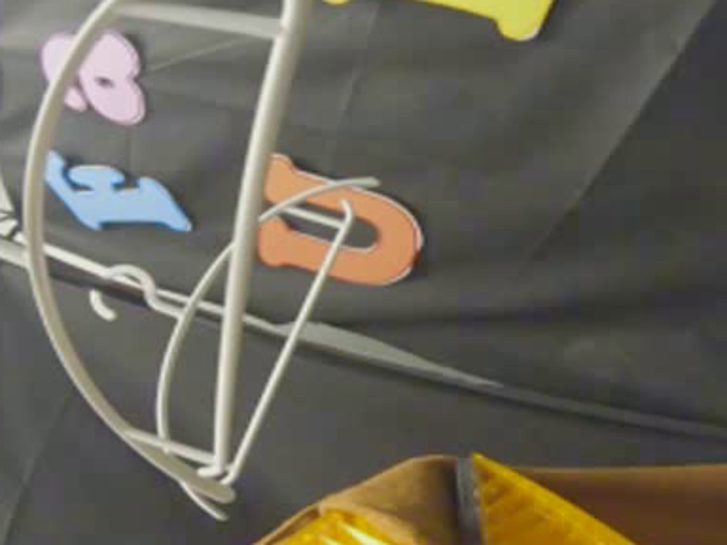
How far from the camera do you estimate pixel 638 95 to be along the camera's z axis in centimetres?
77.6

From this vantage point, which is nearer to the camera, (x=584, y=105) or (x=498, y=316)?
(x=584, y=105)

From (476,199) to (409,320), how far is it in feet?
1.708

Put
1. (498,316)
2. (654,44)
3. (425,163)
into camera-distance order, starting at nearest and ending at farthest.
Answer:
(654,44)
(425,163)
(498,316)

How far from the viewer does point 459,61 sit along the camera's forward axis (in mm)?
801

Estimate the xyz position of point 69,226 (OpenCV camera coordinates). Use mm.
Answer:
(-765, -130, 1430)

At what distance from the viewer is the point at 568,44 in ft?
2.397

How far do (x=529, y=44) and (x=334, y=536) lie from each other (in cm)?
79.5

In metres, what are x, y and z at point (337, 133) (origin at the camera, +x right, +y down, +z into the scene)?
(-0.045, -0.261, 0.979)

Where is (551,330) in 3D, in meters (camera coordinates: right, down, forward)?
(0.469, 0.167, 1.452)

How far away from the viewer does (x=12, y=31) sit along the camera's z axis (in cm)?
88.5

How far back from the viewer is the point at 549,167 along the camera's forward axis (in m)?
0.946

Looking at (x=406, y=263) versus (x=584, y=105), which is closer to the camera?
(x=584, y=105)

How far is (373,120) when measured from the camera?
93.8 cm

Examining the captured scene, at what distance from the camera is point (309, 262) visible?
1392 mm

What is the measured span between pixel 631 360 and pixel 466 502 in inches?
64.29

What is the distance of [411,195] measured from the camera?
1085 mm

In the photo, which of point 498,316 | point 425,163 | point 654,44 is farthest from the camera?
point 498,316

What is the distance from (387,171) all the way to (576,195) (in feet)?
1.096

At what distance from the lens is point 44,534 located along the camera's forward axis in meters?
1.314

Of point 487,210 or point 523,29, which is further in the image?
point 487,210

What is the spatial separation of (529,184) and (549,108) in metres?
0.187

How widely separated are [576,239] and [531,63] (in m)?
0.460
